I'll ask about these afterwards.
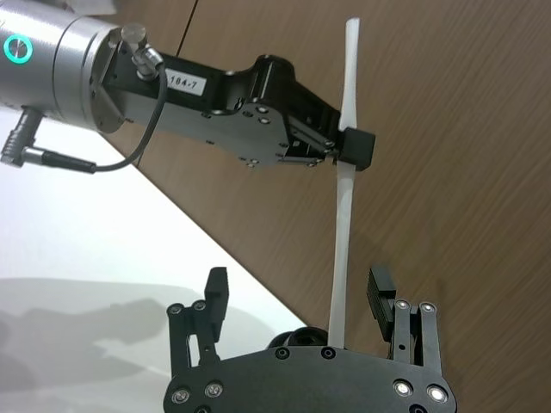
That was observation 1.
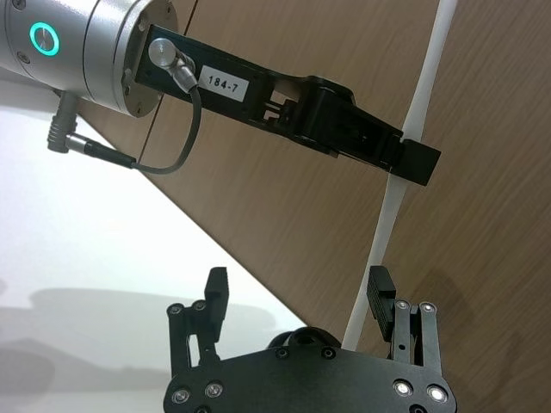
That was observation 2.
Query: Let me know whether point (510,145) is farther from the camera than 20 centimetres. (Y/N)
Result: Y.
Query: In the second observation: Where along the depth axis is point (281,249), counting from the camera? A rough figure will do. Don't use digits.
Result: Forty-eight centimetres.
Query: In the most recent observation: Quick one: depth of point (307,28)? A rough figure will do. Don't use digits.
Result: Forty-four centimetres.
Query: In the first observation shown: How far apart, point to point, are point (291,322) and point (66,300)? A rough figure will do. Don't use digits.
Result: Twenty-seven centimetres.
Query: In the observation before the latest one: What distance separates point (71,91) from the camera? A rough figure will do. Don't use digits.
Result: Sixteen centimetres.
